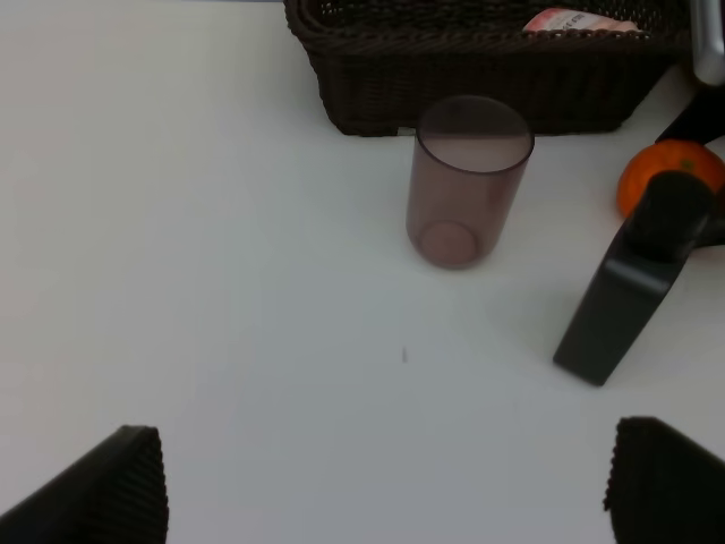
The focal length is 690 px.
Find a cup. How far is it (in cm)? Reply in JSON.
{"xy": [467, 183], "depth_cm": 38.6}
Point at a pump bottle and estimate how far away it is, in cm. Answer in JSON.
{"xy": [633, 285], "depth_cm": 33.8}
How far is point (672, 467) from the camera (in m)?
0.104
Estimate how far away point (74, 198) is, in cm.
47.4
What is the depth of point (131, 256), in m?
0.449
